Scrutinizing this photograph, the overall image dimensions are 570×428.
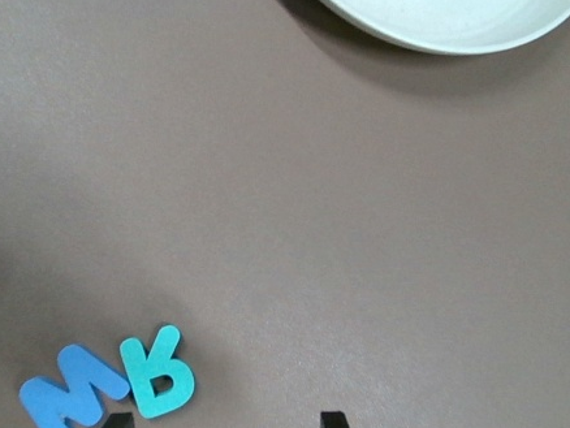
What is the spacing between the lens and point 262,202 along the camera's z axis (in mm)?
234

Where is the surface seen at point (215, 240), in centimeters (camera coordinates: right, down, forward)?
(-3.2, 1.2, 22.6)

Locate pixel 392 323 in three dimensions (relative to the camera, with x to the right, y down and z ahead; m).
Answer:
(0.051, 0.052, 0.241)

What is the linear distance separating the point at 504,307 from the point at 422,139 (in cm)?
9.4

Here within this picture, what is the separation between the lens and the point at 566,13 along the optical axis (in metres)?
0.260

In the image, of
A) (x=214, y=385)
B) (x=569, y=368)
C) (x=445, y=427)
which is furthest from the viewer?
(x=569, y=368)

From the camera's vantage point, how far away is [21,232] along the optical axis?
207 millimetres

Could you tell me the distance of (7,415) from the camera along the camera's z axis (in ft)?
0.638

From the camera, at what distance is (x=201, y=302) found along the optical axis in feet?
0.723

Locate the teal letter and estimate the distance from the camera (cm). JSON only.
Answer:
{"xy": [159, 372], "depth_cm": 20.5}

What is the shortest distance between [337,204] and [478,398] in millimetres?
118

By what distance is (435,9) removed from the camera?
265 mm

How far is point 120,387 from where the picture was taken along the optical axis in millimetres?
200

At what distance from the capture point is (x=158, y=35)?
0.767ft

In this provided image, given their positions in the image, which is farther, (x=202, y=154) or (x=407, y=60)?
(x=407, y=60)

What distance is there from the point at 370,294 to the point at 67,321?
0.137 meters

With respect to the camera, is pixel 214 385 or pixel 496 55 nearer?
pixel 214 385
